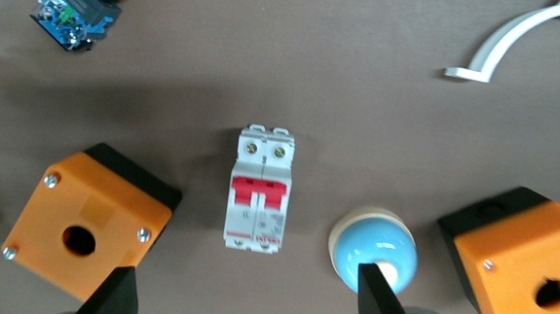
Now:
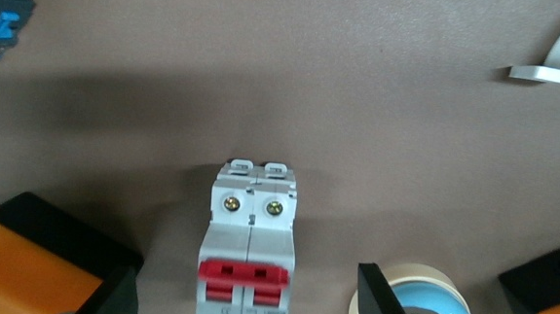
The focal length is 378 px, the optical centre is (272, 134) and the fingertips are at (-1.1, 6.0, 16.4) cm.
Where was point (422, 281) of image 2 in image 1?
[381, 217]
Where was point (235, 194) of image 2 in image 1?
[254, 142]
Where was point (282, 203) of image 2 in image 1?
[285, 149]
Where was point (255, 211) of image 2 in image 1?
[267, 154]
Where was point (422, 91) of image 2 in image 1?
[384, 83]
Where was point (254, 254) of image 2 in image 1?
[266, 175]
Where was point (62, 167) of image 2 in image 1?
[130, 126]
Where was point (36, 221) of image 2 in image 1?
[114, 160]
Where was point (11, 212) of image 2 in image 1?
[98, 152]
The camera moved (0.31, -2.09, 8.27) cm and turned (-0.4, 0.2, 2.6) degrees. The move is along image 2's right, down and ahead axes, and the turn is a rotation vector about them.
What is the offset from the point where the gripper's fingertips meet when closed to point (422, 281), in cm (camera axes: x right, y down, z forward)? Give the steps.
Match in image 1: (381, 217)
Lens distortion: small
Corrected for the turn = (381, 217) rotated by (0.4, -0.2, -2.6) degrees = (383, 209)
Parallax in y = 209 - 281 = -72 px
Pixels from centre = 209 - 134 = 75 px
Depth = (focal length · move down - pixels from centre · move ahead) / parallax = (378 · (-2.09) - 75 · 8.27) / (-72) = (-790.02 - 620.25) / (-72) = -1410.27 / (-72) = 19.6 cm
Right of the camera = (x - centre x) · depth / focal length = (422 - 272) · 19.6 / 378 = 7.8 cm
Down from the camera = (y - centre y) · depth / focal length = (281 - 134) · 19.6 / 378 = 7.6 cm
From the fingertips = (right, down, depth) - fingertips = (7.8, 7.6, 19.6) - (-1.1, 6.0, 16.4) = (8.9, 1.6, 3.2) cm
If I closed now, would that point be between the fingertips? no
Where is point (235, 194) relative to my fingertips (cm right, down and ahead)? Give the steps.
Match in image 1: (254, 142)
Lens distortion: small
Corrected for the turn = (254, 142) rotated by (0.4, -0.2, -2.6) degrees = (253, 140)
Parallax in y = 140 - 194 = -54 px
Pixels from centre = 140 - 134 = 6 px
Depth = (focal length · move down - pixels from centre · move ahead) / parallax = (378 · (-2.09) - 6 · 8.27) / (-54) = (-790.02 - 49.62) / (-54) = -839.64 / (-54) = 15.5 cm
Right of the camera = (x - centre x) · depth / focal length = (235 - 272) · 15.5 / 378 = -1.5 cm
Down from the camera = (y - centre y) · depth / focal length = (194 - 134) · 15.5 / 378 = 2.5 cm
From the fingertips = (right, down, depth) - fingertips = (-1.5, 2.5, 15.5) - (-1.1, 6.0, 16.4) = (-0.4, -3.5, -0.9) cm
If I closed now, would that point be between the fingertips? no
